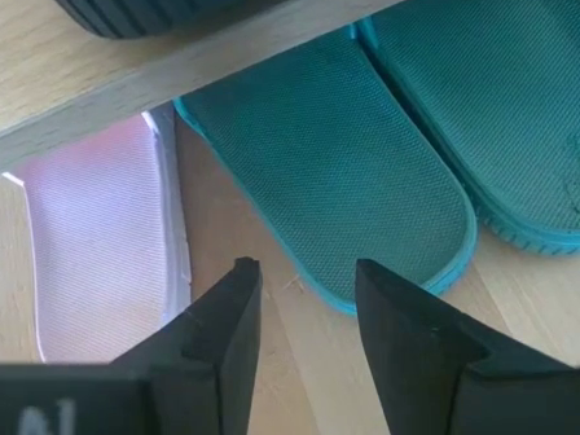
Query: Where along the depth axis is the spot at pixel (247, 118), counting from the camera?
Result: approx. 22.1 centimeters
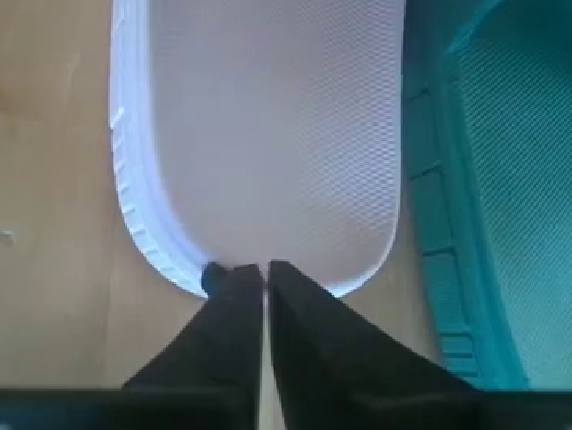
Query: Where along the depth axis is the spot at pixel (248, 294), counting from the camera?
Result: approx. 8.9 centimeters
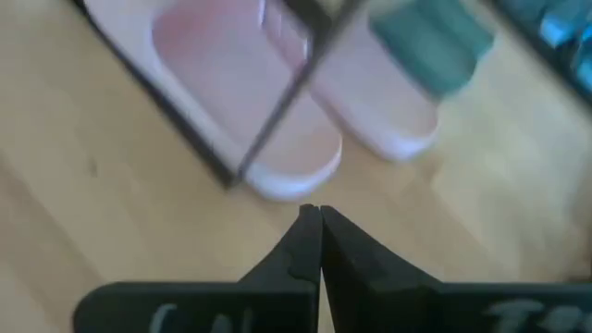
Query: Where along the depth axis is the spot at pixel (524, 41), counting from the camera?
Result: approx. 49.6 centimeters
